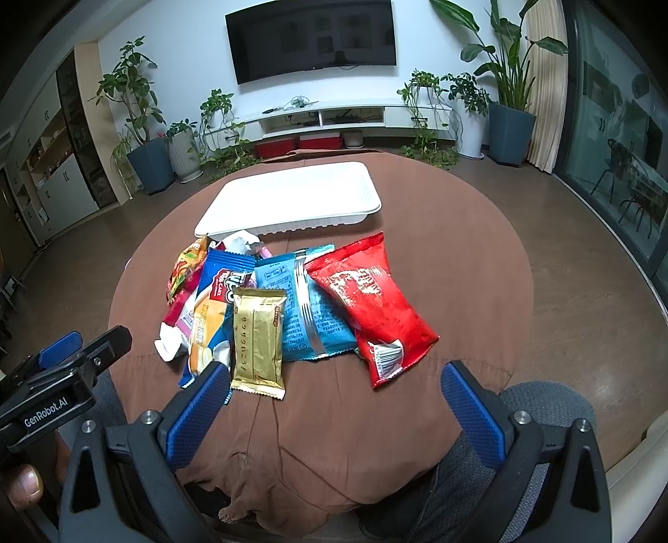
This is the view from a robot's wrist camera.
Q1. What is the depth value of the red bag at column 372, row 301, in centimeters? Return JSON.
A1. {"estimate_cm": 19.4}

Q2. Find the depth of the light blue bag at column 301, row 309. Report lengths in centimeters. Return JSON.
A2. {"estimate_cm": 20.9}

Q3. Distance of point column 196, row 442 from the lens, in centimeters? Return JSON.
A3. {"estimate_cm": 6.7}

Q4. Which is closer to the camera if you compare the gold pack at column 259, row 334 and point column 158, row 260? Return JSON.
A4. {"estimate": "gold pack at column 259, row 334"}

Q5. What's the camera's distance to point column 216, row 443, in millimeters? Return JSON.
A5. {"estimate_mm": 171}

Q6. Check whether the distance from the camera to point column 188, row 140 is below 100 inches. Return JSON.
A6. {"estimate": true}

